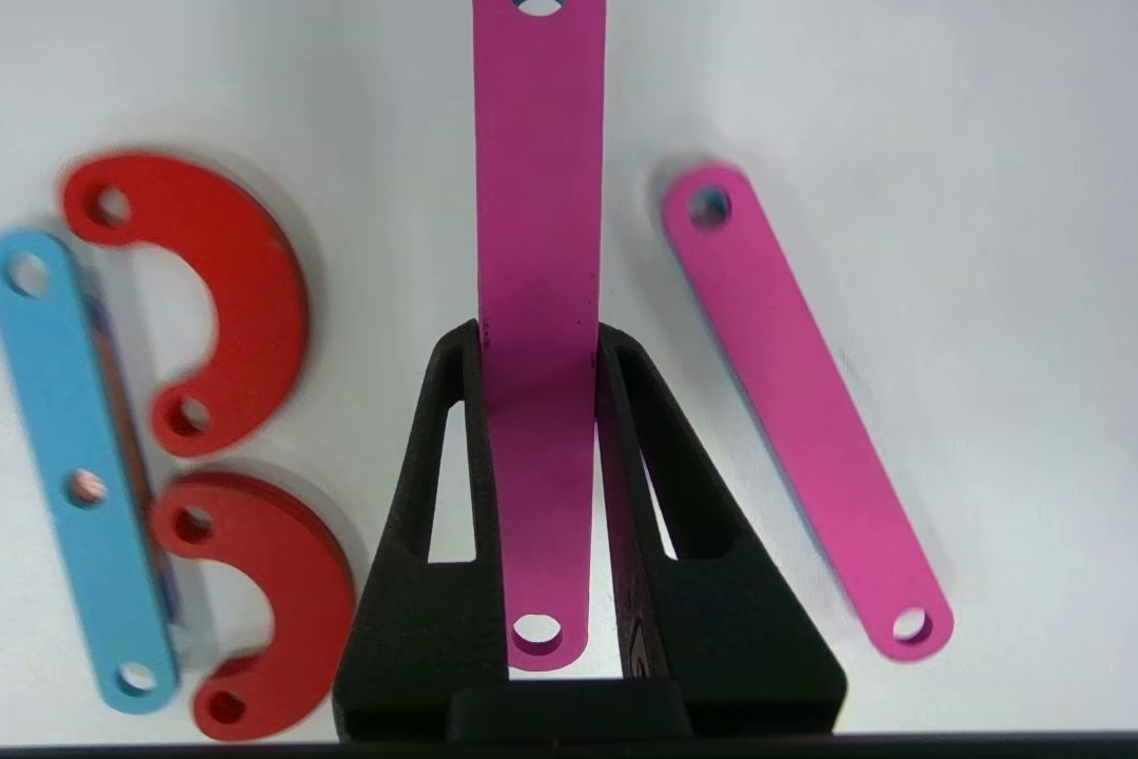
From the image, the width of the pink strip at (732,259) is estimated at 2.0 centimetres.
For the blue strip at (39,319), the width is 2.1 centimetres.
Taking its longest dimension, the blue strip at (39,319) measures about 11.9 centimetres.
